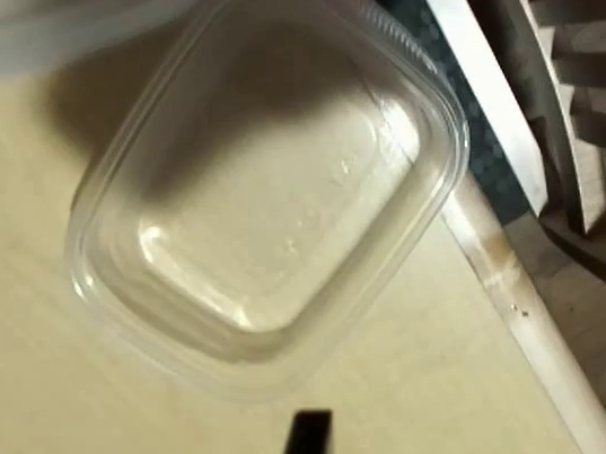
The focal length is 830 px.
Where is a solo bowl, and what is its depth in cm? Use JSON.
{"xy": [270, 182], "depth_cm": 47.0}
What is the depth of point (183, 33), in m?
0.43
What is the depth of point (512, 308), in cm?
49.9
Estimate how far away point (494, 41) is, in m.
0.77
